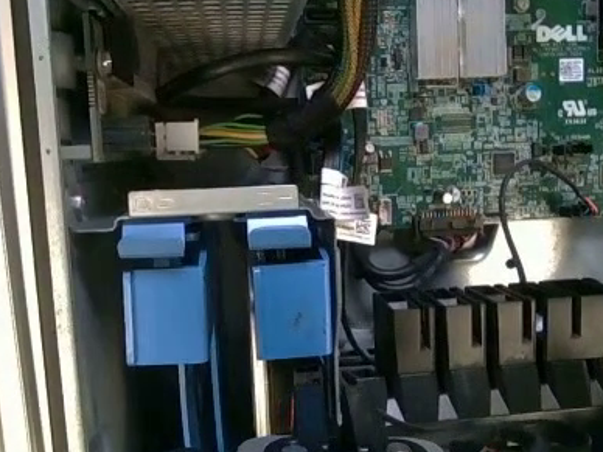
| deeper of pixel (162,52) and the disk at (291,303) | pixel (162,52) |
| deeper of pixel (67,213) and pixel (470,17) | pixel (470,17) |
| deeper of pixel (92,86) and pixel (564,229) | pixel (564,229) |
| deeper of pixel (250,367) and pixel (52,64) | pixel (250,367) |
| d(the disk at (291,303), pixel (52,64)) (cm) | 9 |
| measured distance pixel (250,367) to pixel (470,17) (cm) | 20 |
